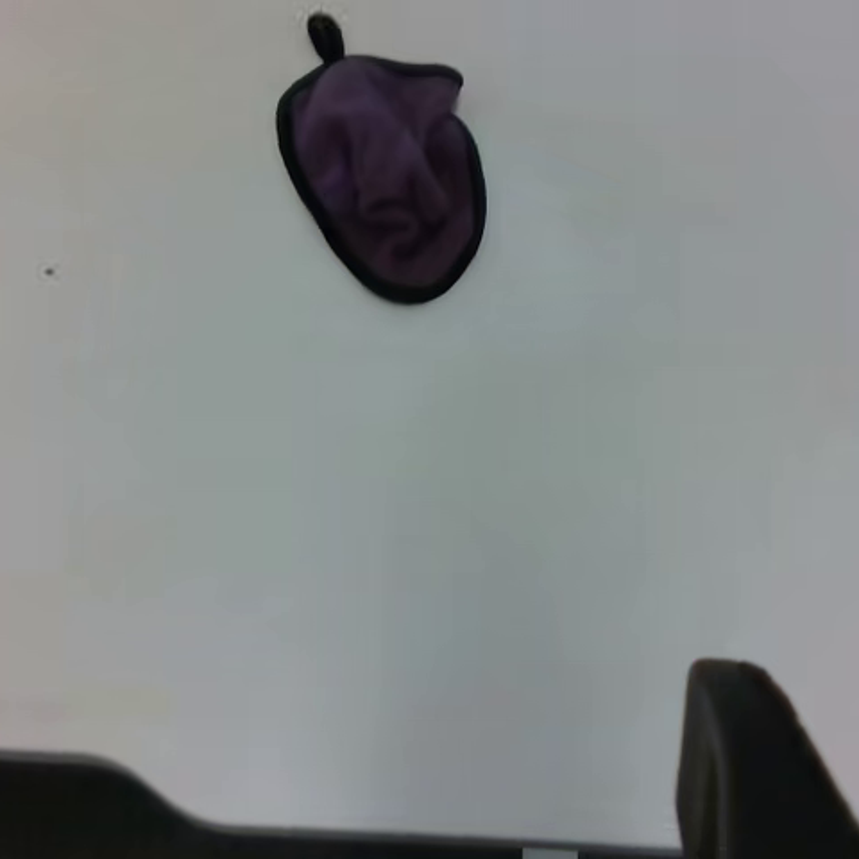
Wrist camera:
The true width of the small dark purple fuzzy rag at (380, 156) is 13.2 centimetres.
